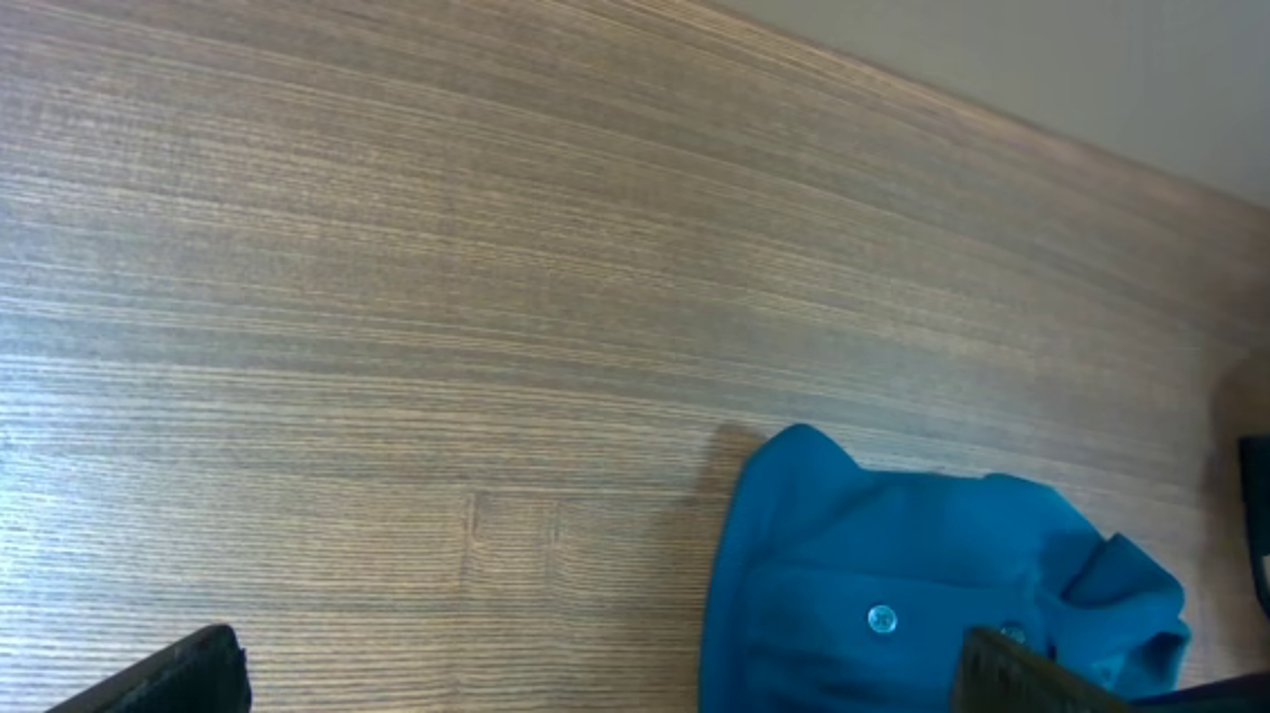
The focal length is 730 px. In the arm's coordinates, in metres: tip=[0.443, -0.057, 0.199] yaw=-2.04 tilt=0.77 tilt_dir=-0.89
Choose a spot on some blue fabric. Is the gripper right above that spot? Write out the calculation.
Blue fabric: at (970, 552)
Going straight down, the gripper lands at: (407, 603)
Gap right in the image ≈ 0.238 m
Gap up in the image ≈ 0.022 m
Image right, in the arm's axes = (cos(yaw), sin(yaw)) = (cos(-2.04), sin(-2.04)) = (-0.452, -0.892)
Image up, in the arm's axes = (-sin(yaw), cos(yaw)) = (0.892, -0.452)
Move = gap right * image right + gap up * image up = 0.238 * (-0.452, -0.892) + 0.022 * (0.892, -0.452) = (-0.088, -0.222) m
Target = tip + move = (0.443, -0.057) + (-0.088, -0.222) = (0.355, -0.279) m
Length of the move = sqrt((-0.088)^2 + (-0.222)^2) = 0.239 m
Lined up (within 0.02 m)? 0.239 >= 0.02, so no
